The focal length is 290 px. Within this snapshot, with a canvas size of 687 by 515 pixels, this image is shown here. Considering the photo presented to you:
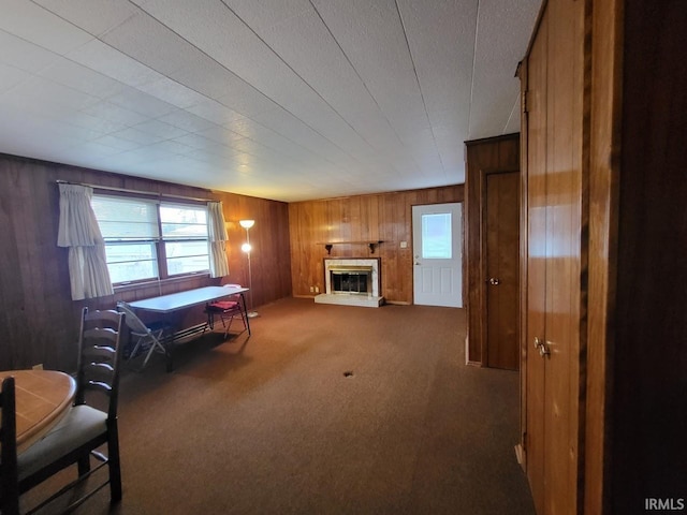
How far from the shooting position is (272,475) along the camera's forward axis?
1.70 metres

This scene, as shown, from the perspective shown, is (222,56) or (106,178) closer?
(222,56)

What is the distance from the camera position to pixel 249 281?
18.8ft

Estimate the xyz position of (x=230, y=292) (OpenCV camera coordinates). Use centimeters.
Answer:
(-160, 49, 405)

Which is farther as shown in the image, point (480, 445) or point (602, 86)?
point (480, 445)

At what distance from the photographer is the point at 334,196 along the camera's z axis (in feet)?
20.4

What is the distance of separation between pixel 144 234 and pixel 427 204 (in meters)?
4.71

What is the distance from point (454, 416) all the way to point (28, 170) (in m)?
4.59

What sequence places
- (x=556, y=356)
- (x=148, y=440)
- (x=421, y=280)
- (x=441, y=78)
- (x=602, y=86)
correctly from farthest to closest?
(x=421, y=280), (x=148, y=440), (x=441, y=78), (x=556, y=356), (x=602, y=86)

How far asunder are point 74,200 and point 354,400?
362 centimetres

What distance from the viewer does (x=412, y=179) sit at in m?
4.73

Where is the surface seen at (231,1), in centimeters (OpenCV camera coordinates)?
(-44, -100, 113)

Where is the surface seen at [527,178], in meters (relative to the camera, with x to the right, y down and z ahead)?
(0.98, -0.42, 1.52)

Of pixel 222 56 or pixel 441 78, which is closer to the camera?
pixel 222 56

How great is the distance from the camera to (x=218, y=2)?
1.13m

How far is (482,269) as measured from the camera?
2.82 meters

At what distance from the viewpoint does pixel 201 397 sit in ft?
8.48

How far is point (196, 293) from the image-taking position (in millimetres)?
4086

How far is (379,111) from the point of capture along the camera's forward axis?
2.13 m

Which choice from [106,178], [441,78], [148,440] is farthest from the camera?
[106,178]

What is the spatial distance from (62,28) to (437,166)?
3679 mm

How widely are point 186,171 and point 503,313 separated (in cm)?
399

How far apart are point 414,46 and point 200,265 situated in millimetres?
4473
